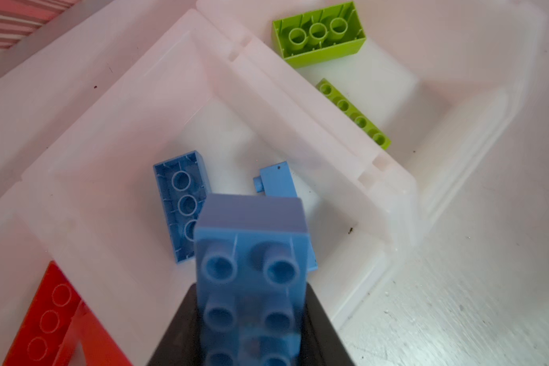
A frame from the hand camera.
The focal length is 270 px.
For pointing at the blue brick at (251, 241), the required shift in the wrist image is up.
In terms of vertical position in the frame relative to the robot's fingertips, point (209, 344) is further down.
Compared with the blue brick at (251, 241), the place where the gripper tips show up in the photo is lower.
